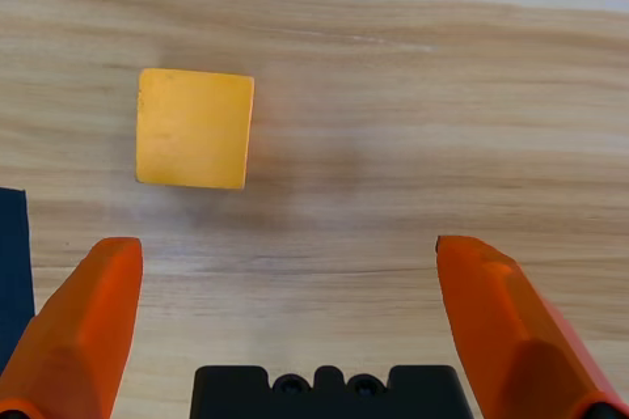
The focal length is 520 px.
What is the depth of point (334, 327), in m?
0.243
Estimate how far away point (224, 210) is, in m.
0.225
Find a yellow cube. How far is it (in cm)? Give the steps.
Pixel: (193, 123)
Edge pixels: (188, 184), (197, 72)
Apparent size = √((197 − 188)² + (184 − 72)²) = 112 px
True size ≈ 3.8 cm
Depth = focal length × true size ÷ apparent size = 520 × 3.8 ÷ 112 = 17.6 cm
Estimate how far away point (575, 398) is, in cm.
9.0
